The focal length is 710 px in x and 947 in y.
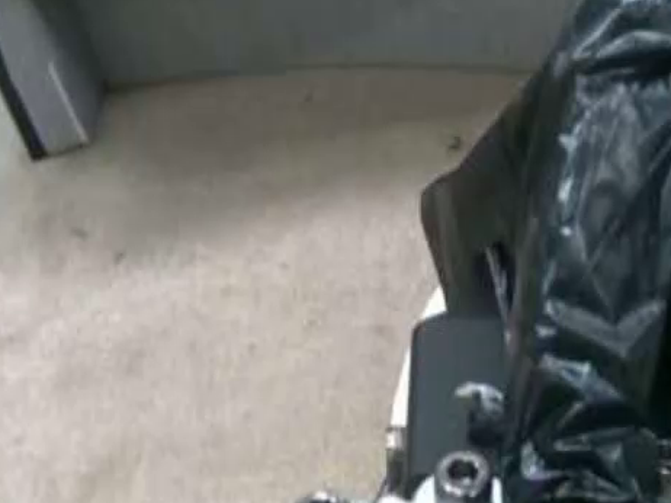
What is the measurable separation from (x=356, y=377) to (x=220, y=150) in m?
0.332

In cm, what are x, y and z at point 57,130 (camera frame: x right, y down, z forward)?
(-31.5, -10.3, 85.9)

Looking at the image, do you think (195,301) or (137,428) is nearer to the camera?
(137,428)

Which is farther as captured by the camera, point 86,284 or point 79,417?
point 86,284

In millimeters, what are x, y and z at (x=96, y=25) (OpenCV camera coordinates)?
(-285, -203, 904)

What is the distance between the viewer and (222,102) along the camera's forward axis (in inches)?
34.57

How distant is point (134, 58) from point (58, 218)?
0.669 ft

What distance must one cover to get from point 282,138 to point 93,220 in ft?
0.673

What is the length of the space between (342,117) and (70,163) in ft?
1.041

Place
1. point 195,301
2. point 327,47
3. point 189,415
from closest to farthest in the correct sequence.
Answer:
point 189,415, point 195,301, point 327,47

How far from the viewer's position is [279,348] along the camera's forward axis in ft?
1.943

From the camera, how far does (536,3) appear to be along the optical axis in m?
0.763

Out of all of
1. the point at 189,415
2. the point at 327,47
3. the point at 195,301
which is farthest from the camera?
the point at 327,47

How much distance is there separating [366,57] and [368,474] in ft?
1.555

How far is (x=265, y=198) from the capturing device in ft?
2.406

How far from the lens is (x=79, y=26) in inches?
34.85

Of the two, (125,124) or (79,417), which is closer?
(79,417)

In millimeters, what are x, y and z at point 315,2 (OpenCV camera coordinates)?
(-21, -215, 840)

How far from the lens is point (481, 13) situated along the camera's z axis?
0.777 metres

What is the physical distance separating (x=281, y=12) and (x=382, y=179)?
0.244 m

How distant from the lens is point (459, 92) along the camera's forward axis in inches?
30.83

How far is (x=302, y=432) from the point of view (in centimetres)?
52.9

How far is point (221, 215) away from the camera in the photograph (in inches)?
28.78
